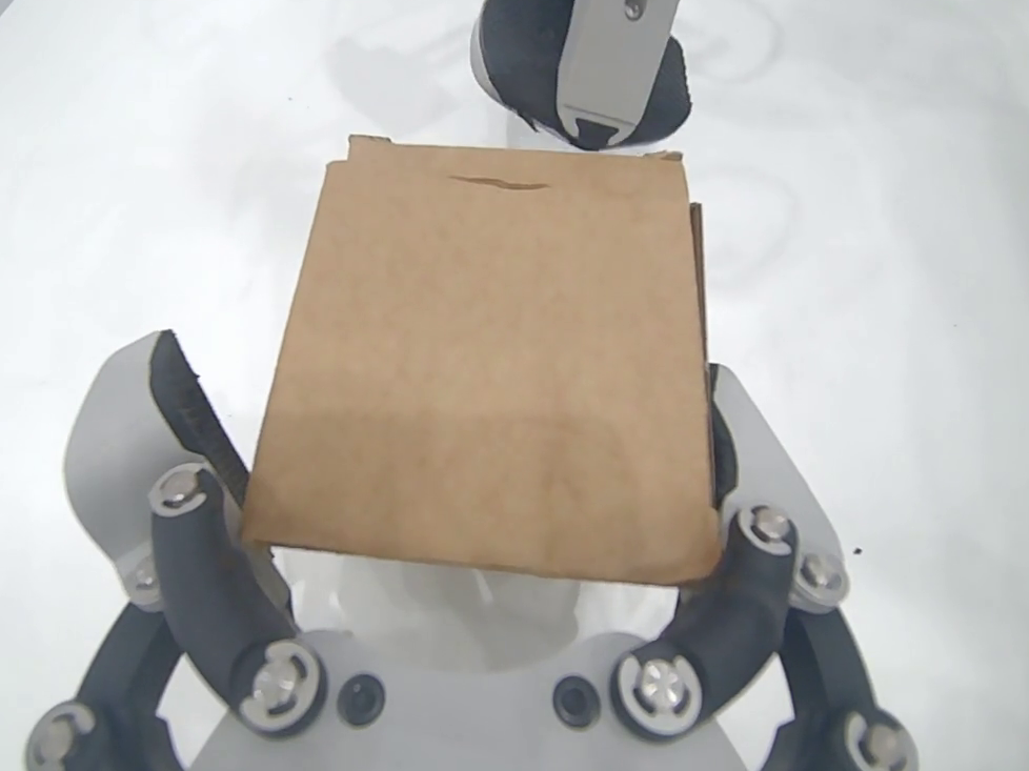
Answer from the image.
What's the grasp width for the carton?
roughly 8.4 cm

